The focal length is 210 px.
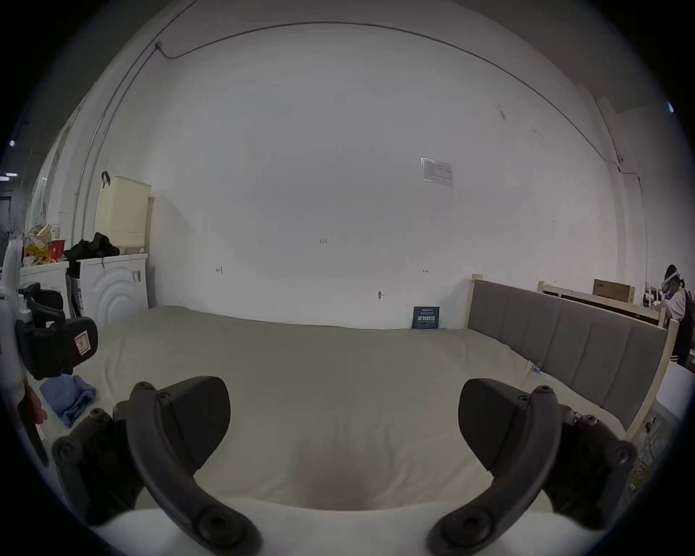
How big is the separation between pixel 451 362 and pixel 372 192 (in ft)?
3.11

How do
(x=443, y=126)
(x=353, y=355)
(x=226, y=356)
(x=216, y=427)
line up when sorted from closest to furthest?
1. (x=216, y=427)
2. (x=226, y=356)
3. (x=353, y=355)
4. (x=443, y=126)

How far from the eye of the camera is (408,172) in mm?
1095

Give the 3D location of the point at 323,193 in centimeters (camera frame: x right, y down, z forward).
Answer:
(-13.5, -47.5, 108.8)

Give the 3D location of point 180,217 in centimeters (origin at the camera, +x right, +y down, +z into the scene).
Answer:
(-112.2, -41.5, 104.9)

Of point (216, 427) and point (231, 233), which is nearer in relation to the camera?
point (216, 427)

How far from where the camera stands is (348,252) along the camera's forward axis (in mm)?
1129

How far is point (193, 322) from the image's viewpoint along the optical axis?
34.25 inches

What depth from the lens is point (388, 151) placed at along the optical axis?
3.523 ft

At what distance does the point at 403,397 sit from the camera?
50.5cm

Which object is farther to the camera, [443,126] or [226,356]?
[443,126]

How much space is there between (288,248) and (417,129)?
112.0 cm

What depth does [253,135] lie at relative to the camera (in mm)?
1022

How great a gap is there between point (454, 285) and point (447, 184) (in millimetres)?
642

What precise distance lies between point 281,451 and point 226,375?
0.33 meters

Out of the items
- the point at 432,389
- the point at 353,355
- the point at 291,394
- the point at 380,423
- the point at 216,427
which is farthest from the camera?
the point at 353,355

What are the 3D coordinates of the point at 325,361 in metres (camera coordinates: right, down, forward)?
(-0.077, 0.299, 0.702)

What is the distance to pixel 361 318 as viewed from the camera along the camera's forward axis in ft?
3.83

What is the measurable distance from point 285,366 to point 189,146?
1.60m

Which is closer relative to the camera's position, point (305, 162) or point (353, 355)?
point (353, 355)

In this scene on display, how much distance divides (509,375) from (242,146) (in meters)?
1.79

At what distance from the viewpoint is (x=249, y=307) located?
112.9cm

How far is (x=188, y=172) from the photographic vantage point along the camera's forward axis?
1017 mm
